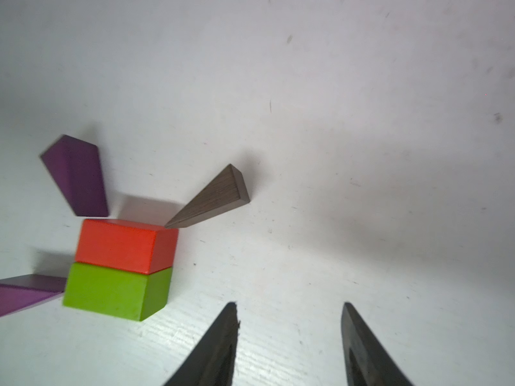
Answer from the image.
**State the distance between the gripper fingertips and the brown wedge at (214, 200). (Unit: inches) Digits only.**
4

